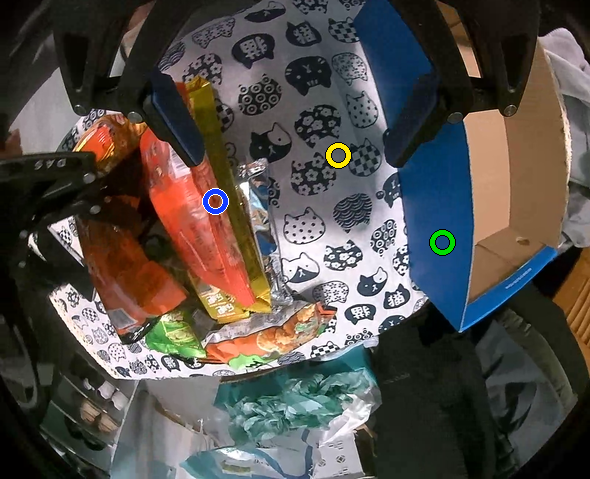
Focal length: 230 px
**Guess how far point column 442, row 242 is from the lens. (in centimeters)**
16.2 centimeters

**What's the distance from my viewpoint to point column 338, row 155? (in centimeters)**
19.0 centimeters

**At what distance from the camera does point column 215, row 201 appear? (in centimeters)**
13.6 centimeters

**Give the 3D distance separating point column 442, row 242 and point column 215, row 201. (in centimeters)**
17.8 centimeters

